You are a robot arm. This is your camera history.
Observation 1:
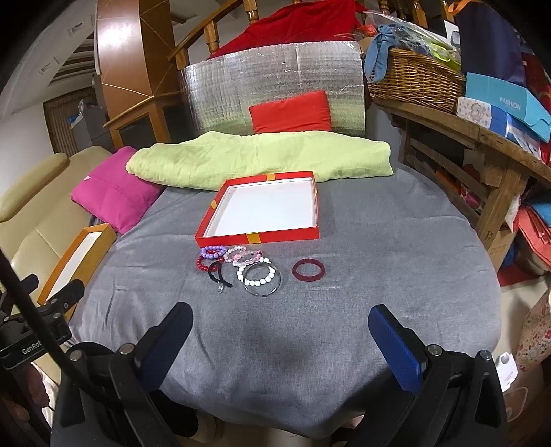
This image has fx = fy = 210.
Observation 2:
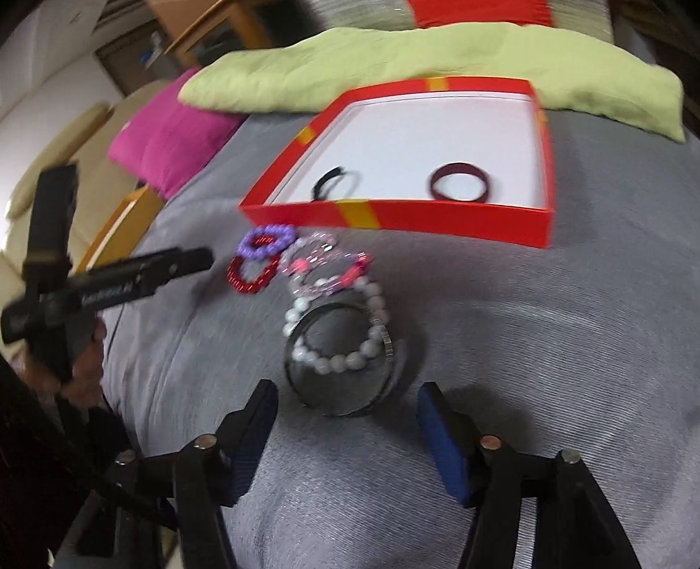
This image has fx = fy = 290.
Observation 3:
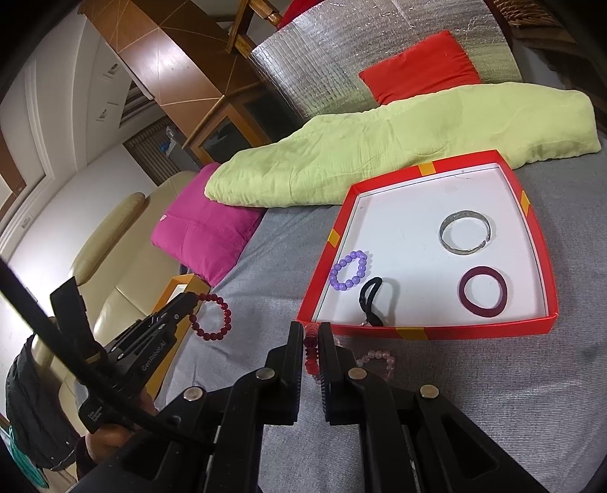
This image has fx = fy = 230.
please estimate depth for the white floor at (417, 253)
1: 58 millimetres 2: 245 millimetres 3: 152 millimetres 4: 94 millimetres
2
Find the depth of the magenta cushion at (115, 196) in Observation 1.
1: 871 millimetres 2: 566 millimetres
2
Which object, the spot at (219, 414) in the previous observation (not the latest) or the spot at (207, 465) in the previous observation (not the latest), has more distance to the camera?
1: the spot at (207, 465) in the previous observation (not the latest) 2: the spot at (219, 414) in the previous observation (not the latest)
2
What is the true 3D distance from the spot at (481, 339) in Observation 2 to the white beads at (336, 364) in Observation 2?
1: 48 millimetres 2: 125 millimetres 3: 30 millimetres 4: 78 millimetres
4
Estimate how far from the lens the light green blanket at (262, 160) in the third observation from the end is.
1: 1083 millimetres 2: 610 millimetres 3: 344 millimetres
2
